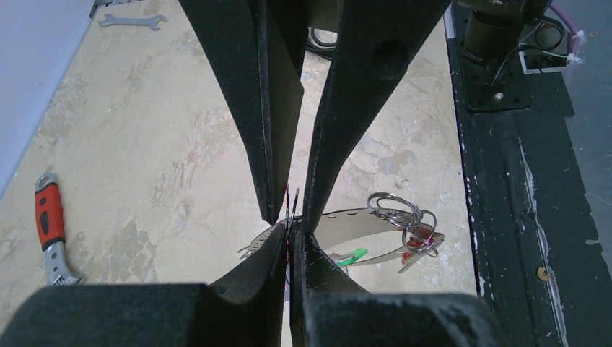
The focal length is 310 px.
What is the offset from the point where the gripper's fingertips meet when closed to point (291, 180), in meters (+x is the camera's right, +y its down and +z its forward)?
(-0.017, -0.019, 0.257)

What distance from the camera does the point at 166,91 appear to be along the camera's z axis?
52.5 cm

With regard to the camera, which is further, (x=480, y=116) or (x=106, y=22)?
(x=106, y=22)

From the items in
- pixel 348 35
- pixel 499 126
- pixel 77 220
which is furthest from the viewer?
pixel 77 220

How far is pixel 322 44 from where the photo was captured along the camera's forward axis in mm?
478

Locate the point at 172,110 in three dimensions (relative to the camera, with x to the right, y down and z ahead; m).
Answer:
(-0.225, -0.107, 0.503)

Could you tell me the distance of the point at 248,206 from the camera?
0.403m

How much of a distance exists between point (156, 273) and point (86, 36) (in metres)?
0.566

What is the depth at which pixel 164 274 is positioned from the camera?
0.388m

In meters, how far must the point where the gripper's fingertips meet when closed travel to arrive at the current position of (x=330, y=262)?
0.053

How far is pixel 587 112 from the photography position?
352 mm

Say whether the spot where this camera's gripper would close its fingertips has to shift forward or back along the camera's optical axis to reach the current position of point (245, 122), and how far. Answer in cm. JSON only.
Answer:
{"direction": "back", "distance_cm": 6.1}

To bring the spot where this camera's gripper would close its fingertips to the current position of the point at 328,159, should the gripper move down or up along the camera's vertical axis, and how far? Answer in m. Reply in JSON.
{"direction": "up", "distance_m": 0.029}

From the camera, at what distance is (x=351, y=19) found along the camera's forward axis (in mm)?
61

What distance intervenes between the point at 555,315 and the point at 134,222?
0.499 m

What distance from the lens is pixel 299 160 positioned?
414 mm

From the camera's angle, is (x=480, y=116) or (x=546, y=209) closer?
(x=546, y=209)

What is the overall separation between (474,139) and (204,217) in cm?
35.5

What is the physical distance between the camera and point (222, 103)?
0.486 metres

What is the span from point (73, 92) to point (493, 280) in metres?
0.735

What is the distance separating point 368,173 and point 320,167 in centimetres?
30.0

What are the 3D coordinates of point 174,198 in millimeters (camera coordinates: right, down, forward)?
(-191, 31, 433)

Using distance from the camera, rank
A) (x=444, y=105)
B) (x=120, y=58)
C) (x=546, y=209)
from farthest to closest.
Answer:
(x=120, y=58) → (x=444, y=105) → (x=546, y=209)

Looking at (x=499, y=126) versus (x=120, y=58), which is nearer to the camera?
(x=499, y=126)

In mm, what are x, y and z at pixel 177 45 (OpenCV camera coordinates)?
(-246, -240, 569)

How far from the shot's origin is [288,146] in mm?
112

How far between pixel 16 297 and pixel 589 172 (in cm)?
72.7
